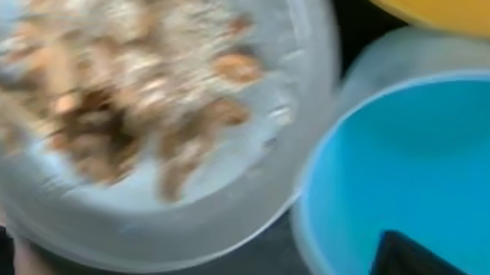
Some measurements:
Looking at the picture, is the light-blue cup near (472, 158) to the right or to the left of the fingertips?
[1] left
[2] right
[2]
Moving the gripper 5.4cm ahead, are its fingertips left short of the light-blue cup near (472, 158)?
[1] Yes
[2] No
[1]
